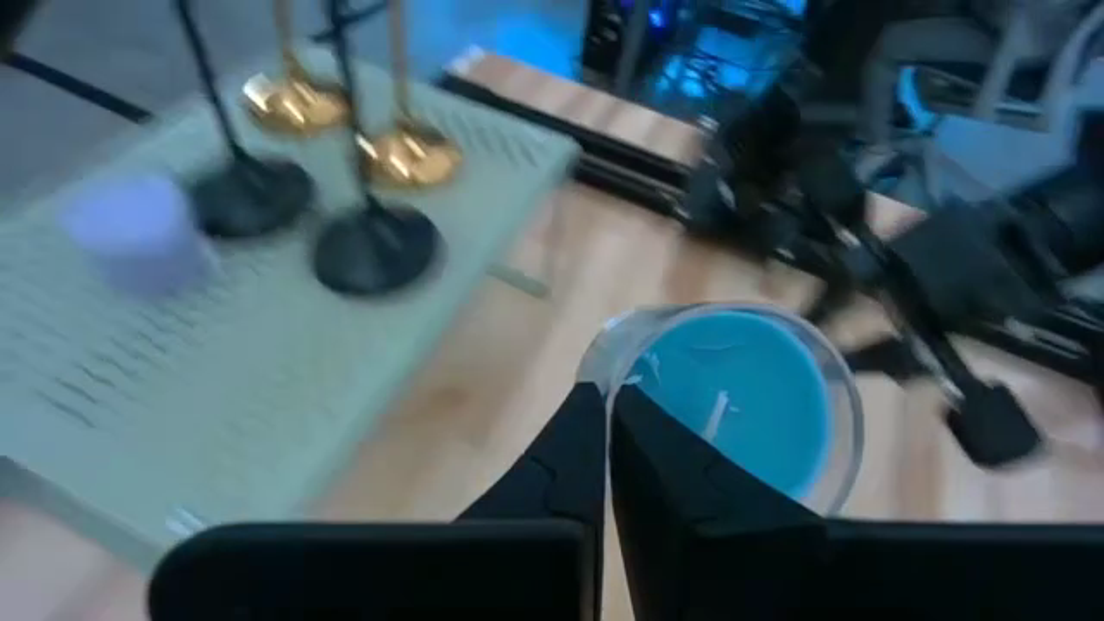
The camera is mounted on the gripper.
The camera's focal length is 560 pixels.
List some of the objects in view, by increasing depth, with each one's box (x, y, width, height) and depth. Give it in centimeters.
- light green tray: [0, 74, 578, 492]; 23.8 cm
- lavender candle: [62, 174, 152, 124]; 24.4 cm
- black candlestick holder: [314, 0, 128, 297]; 27.8 cm
- black candlestick holder: [176, 0, 140, 238]; 29.1 cm
- gold candlestick holder: [359, 0, 103, 188]; 33.6 cm
- gold candlestick holder: [243, 0, 105, 138]; 35.1 cm

